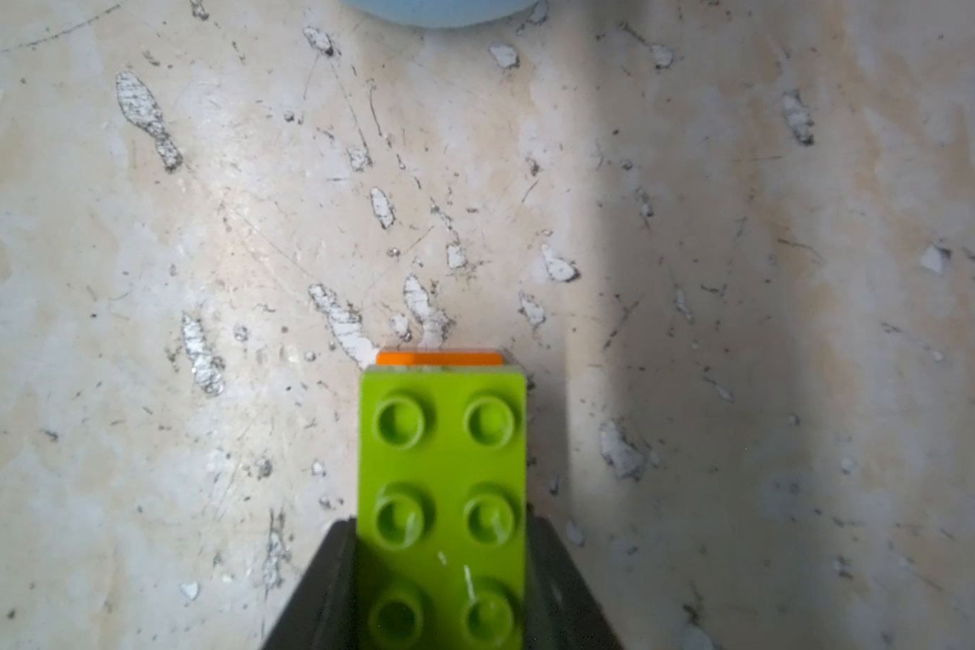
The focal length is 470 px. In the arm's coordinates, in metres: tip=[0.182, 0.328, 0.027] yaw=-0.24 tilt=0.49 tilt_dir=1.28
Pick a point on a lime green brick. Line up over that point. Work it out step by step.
Lime green brick: at (442, 435)
Spot straight below the gripper: (426, 546)
Gap right in the picture ≈ 0.002 m
Gap up in the picture ≈ 0.026 m
Picture right, in the arm's axes = (cos(yaw), sin(yaw)) = (cos(-0.24), sin(-0.24)) = (0.971, -0.238)
Picture up, in the arm's axes = (-sin(yaw), cos(yaw)) = (0.238, 0.971)
Move = gap right × picture right + gap up × picture up = 0.002 × (0.971, -0.238) + 0.026 × (0.238, 0.971) = (0.008, 0.025) m
Goal = tip + move = (0.182, 0.328) + (0.008, 0.025) = (0.190, 0.353) m
Length of the move = √(0.008² + 0.025²) = 0.026 m
Already lined up (within 0.02 m)? 0.026 ≥ 0.02, so no
